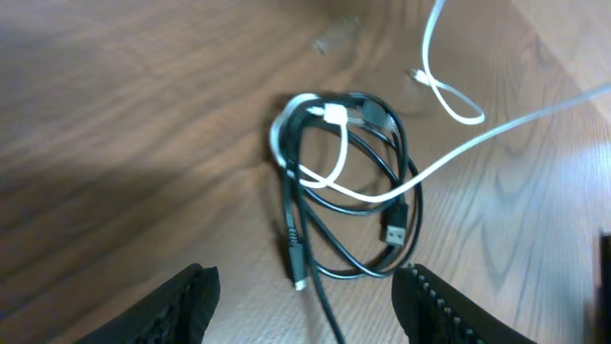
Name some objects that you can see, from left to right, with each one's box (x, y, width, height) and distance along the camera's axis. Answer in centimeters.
1. white usb cable: [269, 0, 342, 204], 20.8 cm
2. black usb cable: [280, 93, 143, 250], 23.4 cm

